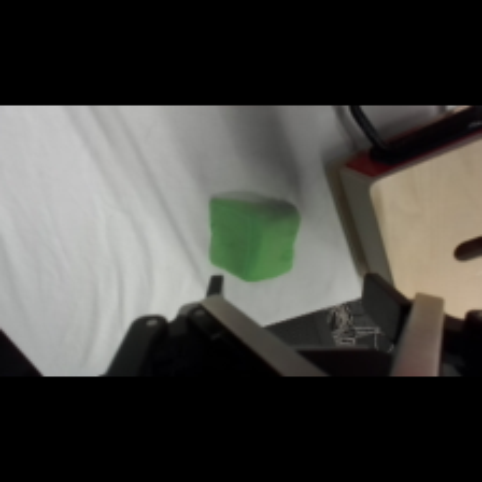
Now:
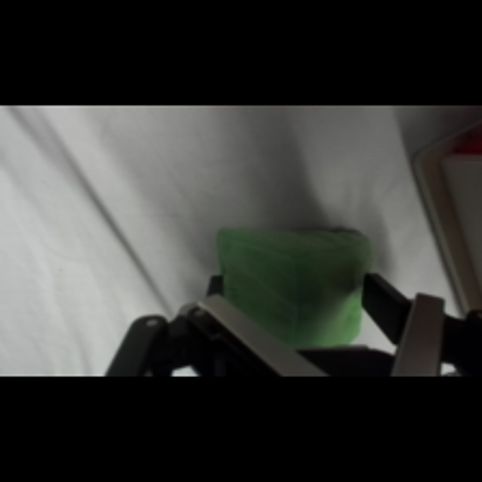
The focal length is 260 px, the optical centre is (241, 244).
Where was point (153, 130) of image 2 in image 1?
[177, 136]
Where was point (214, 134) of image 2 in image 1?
[212, 142]
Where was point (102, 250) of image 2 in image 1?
[138, 206]
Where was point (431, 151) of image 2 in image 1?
[335, 163]
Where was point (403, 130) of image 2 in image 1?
[320, 149]
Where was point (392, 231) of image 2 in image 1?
[313, 208]
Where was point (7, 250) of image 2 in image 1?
[79, 201]
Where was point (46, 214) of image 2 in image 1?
[106, 180]
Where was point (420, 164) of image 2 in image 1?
[329, 170]
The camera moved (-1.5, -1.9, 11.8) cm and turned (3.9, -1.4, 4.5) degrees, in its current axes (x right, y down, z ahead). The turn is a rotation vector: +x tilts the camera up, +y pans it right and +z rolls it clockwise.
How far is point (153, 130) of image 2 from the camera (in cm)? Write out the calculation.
In image 1: (177, 136)
Lens distortion: small
Without the rotation = (177, 136) rotated by (-3.9, 1.4, -4.5) degrees = (178, 162)
Shift in y = 162 - 130 = 32 px
Pixels from centre = 162 - 244 = -82 px
Depth = (focal length * move down - pixels from centre * move ahead) / shift = (260 * (-1.9) - (-82) * 11.8) / 32 = (-494 - (-967.6)) / 32 = 473.6 / 32 = 14.8 cm
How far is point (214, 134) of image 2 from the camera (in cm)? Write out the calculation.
In image 1: (212, 142)
Lens distortion: small
Without the rotation = (212, 142) rotated by (-3.9, 1.4, -4.5) degrees = (212, 164)
Shift in y = 164 - 134 = 30 px
Pixels from centre = 164 - 244 = -80 px
Depth = (focal length * move down - pixels from centre * move ahead) / shift = (260 * (-1.9) - (-80) * 11.8) / 30 = (-494 - (-944)) / 30 = 450 / 30 = 15.0 cm
